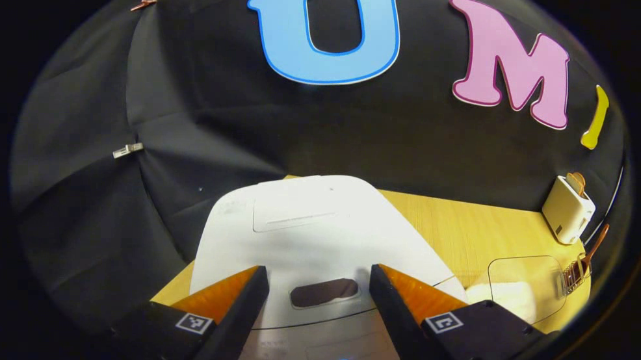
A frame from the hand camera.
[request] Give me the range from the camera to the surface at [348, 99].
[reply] roughly 407 millimetres
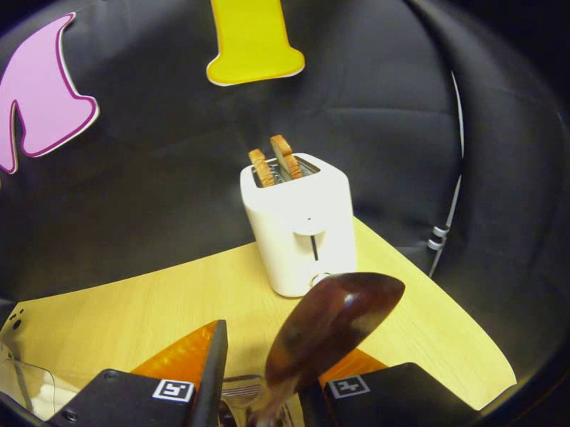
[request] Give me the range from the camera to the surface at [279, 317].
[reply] roughly 267 millimetres
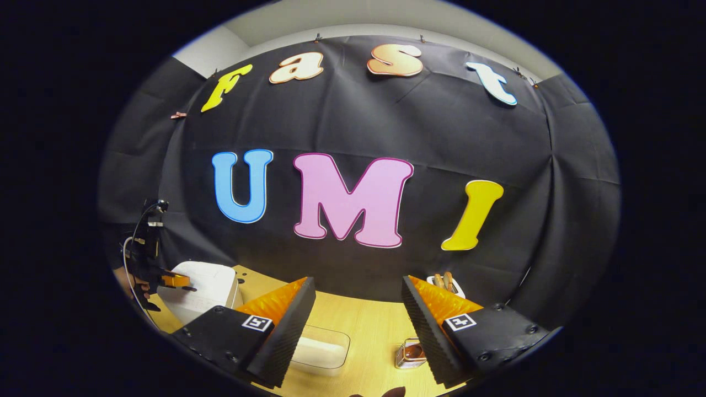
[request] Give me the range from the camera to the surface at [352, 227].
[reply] roughly 542 millimetres
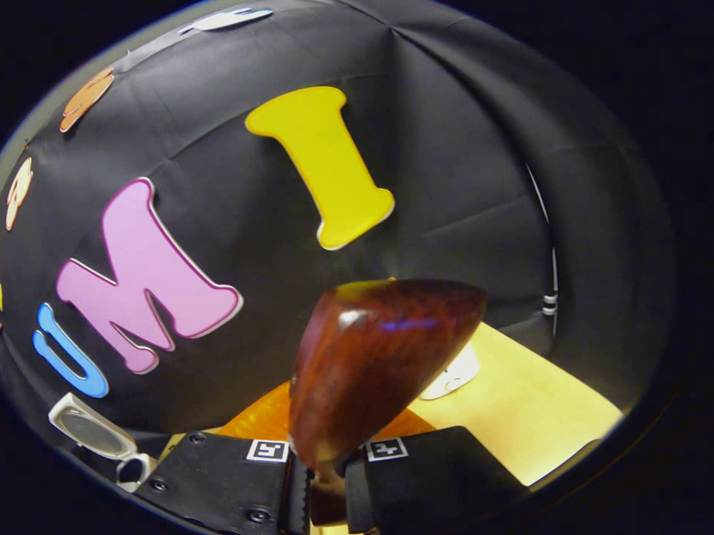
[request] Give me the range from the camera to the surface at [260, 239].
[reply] roughly 345 millimetres
